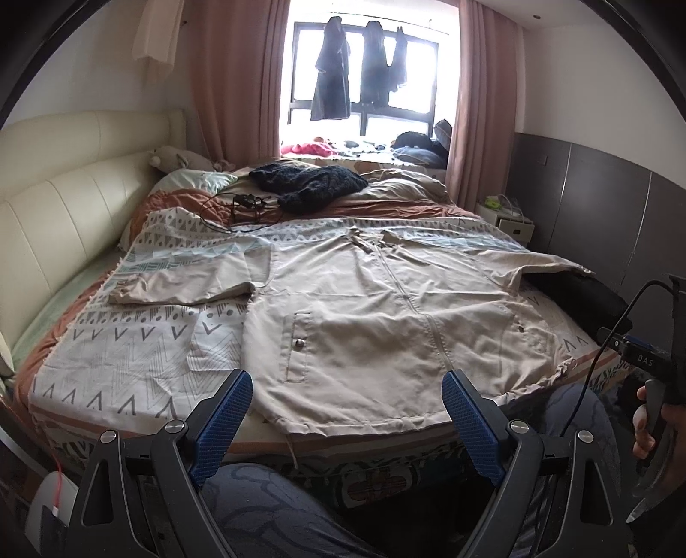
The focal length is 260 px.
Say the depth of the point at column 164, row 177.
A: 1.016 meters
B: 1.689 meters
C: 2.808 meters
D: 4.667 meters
A: 1.016 meters

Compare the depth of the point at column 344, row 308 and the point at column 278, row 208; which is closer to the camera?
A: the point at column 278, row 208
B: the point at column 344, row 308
B: the point at column 344, row 308

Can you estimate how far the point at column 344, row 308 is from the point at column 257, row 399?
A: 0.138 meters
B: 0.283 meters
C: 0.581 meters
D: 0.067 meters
B: 0.283 meters

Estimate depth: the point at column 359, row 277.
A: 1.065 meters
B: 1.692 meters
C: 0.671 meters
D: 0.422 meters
C: 0.671 meters

